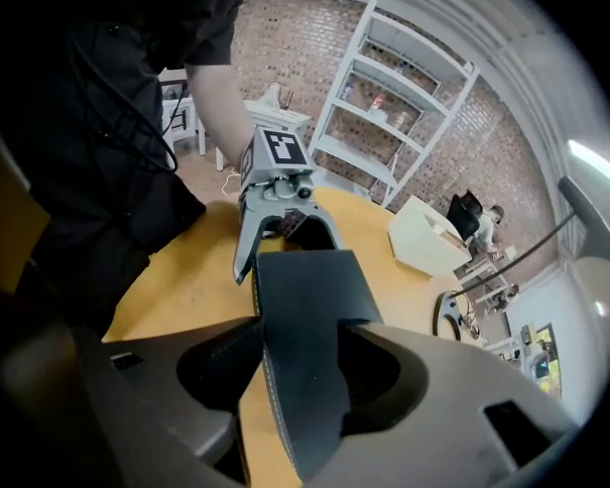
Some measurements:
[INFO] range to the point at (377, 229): 0.41 metres
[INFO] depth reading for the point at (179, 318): 0.15 metres
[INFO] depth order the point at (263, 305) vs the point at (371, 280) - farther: the point at (371, 280)
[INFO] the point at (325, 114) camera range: 1.14 metres
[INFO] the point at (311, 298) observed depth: 0.13 metres
